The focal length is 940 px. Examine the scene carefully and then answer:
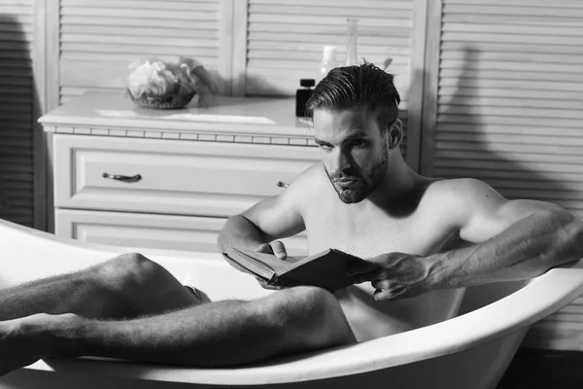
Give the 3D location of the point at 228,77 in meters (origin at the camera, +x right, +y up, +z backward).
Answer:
(-0.21, 0.40, -3.18)

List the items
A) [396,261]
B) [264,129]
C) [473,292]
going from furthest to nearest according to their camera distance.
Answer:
[264,129], [473,292], [396,261]

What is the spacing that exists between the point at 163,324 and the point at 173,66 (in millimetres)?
1539

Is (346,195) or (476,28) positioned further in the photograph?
(476,28)

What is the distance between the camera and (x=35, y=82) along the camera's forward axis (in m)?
3.24

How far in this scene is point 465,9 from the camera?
3027 mm

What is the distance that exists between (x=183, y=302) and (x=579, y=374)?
1.52 metres

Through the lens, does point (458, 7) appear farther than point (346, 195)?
Yes

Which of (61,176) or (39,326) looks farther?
(61,176)

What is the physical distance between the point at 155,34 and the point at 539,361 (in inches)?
65.9

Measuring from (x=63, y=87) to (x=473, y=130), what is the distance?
4.59 feet

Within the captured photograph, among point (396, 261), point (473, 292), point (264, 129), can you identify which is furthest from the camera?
point (264, 129)

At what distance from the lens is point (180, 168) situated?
285cm

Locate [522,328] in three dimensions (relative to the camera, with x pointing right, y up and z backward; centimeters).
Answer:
(41, -24, -167)

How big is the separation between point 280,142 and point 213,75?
0.52 m

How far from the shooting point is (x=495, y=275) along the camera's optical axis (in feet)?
5.98

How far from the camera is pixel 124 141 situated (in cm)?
283

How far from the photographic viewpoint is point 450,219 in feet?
6.40

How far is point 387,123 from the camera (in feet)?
6.48

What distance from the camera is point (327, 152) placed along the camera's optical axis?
1.94 meters

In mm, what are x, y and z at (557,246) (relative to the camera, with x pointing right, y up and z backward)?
(513, -100, -1819)

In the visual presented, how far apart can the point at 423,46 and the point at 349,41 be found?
0.85ft

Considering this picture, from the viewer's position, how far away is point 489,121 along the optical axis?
10.1 ft
